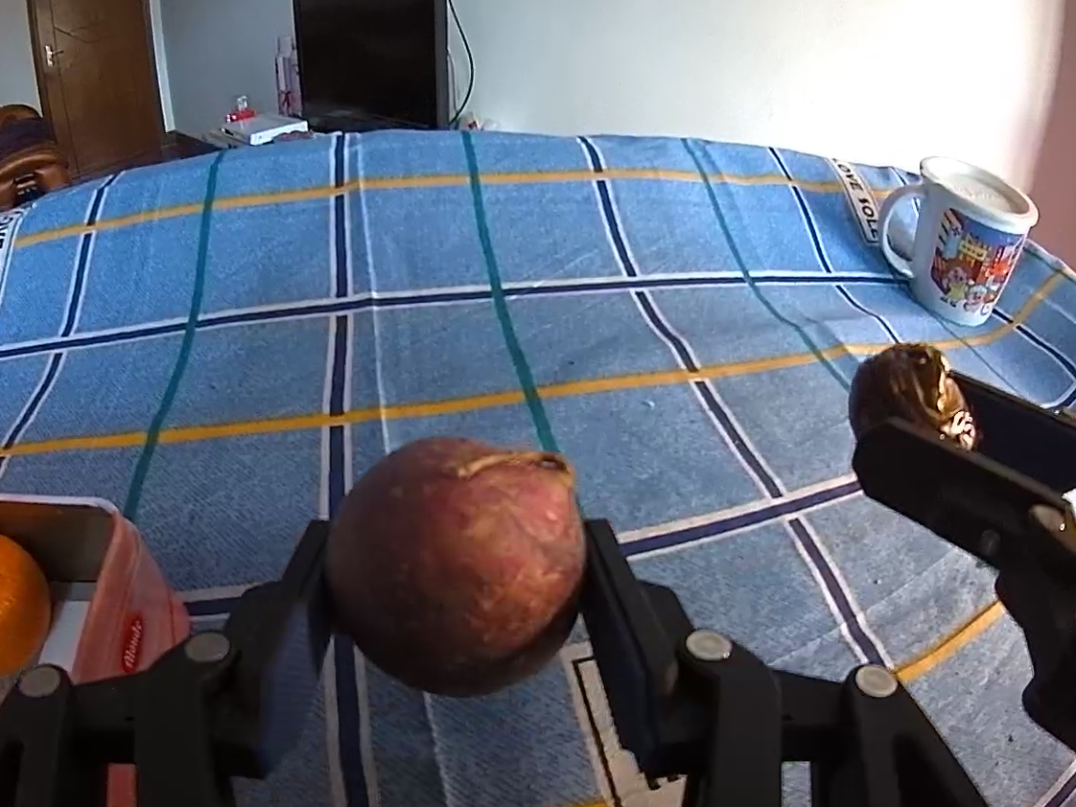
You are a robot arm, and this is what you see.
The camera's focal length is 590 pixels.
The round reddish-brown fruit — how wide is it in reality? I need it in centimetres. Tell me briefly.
I'd estimate 4.4 cm.
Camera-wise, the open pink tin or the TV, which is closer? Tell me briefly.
The open pink tin is closest.
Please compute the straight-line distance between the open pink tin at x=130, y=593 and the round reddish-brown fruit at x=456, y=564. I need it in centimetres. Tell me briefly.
Around 9.0 cm, point to point.
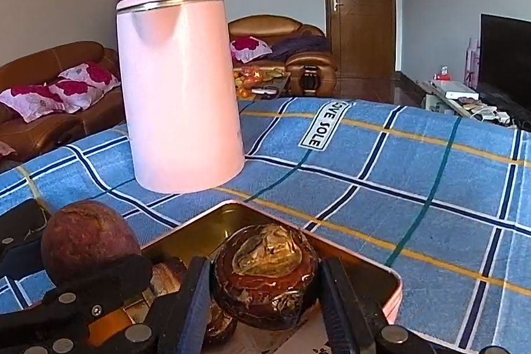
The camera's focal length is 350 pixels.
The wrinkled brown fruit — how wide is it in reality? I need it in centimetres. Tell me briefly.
I'd estimate 3.3 cm.
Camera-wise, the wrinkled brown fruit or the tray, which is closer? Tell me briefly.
The wrinkled brown fruit is closest.
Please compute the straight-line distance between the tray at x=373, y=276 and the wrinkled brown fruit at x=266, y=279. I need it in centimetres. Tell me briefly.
Around 11.7 cm, point to point.
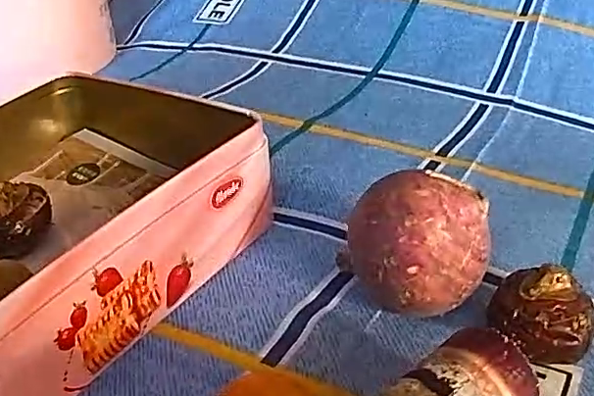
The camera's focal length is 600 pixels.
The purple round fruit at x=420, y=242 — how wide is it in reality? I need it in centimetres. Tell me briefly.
I'd estimate 5.0 cm.
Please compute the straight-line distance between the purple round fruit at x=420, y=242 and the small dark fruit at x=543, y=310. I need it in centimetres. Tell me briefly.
Around 4.6 cm, point to point.
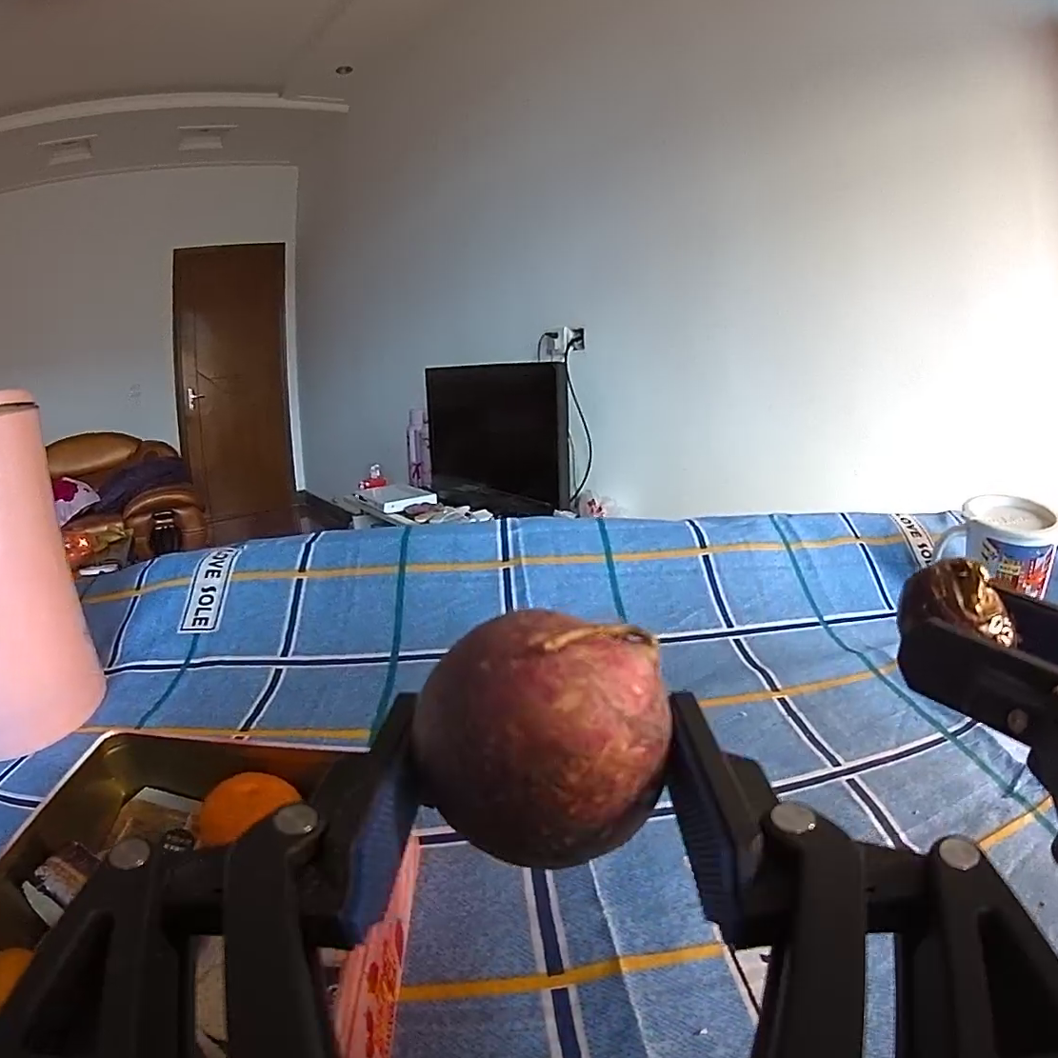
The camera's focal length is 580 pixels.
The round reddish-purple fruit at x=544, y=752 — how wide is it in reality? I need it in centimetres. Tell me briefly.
I'd estimate 4.4 cm.
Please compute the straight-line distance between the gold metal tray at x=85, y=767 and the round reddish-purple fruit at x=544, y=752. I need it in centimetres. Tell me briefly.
Around 22.9 cm, point to point.
